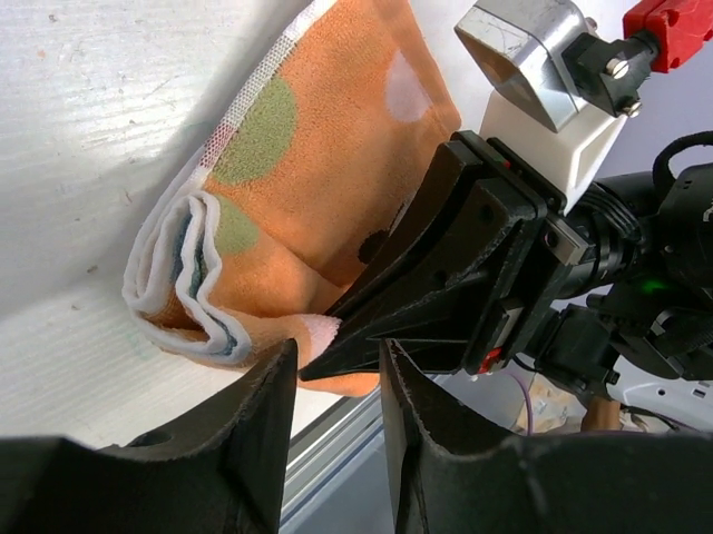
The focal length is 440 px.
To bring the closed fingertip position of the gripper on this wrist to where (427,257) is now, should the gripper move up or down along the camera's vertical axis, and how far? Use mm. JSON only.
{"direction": "up", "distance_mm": 30}

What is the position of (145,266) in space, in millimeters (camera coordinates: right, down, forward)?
(-78, -2, 155)

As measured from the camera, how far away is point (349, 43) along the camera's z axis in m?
0.182

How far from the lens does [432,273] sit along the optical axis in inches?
7.08

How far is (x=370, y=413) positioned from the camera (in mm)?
387

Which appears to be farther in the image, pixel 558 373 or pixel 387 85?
pixel 558 373

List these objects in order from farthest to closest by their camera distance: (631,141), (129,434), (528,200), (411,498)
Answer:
1. (631,141)
2. (129,434)
3. (528,200)
4. (411,498)

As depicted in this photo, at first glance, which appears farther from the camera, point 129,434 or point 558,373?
point 558,373

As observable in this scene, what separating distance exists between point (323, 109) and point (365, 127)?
2.8 cm

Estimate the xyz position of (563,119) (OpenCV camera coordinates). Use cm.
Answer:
(7.0, -5.3, 15.2)

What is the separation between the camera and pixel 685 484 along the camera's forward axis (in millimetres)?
32

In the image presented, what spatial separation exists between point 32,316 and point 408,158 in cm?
18.0

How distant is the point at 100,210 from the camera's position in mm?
151

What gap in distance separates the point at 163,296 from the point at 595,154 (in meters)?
0.165

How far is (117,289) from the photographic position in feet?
0.549

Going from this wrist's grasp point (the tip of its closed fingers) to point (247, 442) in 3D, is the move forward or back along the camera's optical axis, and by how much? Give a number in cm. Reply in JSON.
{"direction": "back", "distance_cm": 7.3}

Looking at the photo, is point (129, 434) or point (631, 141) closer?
point (129, 434)

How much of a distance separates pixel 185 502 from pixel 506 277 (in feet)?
0.495

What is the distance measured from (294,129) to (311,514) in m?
0.338

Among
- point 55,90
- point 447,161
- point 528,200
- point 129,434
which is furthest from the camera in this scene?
point 129,434

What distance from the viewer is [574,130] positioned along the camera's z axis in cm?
15.4

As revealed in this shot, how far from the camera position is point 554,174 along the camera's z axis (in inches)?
6.52

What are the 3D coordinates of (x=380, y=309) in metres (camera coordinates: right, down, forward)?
(0.007, 0.017, 0.189)

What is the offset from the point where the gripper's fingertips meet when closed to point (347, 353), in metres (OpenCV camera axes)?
(0.001, 0.013, 0.050)

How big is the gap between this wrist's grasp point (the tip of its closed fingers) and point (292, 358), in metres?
0.024

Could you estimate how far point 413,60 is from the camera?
20.6 centimetres
